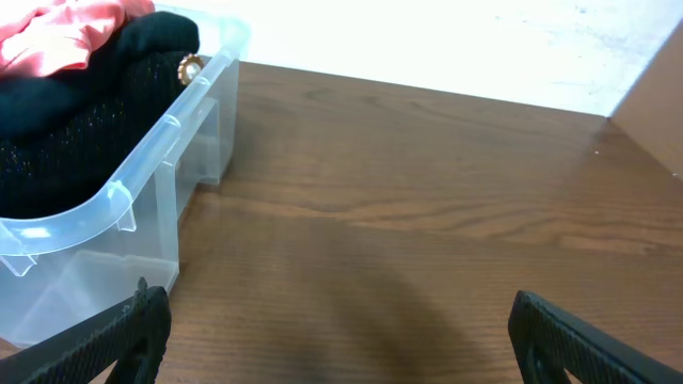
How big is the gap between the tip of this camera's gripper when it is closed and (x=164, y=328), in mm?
47

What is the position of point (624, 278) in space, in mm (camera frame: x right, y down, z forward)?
(277, 86, 332)

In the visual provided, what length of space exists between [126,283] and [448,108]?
1.664ft

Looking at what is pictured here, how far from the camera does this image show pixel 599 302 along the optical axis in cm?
30.5

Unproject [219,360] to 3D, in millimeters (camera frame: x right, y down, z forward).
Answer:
(-77, 109, 221)

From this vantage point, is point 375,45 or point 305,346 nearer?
point 305,346

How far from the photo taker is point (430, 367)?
0.784ft

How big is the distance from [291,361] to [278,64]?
0.489m

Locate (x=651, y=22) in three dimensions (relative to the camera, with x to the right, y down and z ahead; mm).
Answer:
(494, -265, 543)

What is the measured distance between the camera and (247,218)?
12.43 inches

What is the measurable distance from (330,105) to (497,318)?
0.350 m

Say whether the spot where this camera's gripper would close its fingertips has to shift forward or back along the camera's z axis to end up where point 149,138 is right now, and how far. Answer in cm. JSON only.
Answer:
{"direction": "forward", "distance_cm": 7.8}

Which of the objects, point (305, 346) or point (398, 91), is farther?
point (398, 91)

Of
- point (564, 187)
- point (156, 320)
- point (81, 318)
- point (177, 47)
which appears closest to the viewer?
point (156, 320)

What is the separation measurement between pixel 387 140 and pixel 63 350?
0.422 meters

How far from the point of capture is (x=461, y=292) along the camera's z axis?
29.1 cm

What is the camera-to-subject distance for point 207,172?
33.8 centimetres

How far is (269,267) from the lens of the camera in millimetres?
280

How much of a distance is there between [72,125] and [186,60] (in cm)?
8.2

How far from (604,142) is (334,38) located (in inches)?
18.55

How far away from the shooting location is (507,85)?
609 mm

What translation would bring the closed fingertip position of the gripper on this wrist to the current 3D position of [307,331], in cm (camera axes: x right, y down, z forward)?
(-2.1, 6.5, 15.0)

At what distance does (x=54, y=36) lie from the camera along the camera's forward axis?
0.189m

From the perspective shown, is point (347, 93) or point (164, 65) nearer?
point (164, 65)

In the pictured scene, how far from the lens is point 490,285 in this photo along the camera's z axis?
11.87 inches

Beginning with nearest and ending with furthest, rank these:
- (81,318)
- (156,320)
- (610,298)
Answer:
(156,320)
(81,318)
(610,298)

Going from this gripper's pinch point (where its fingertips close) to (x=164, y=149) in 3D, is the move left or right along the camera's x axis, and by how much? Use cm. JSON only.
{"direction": "left", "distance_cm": 8.7}
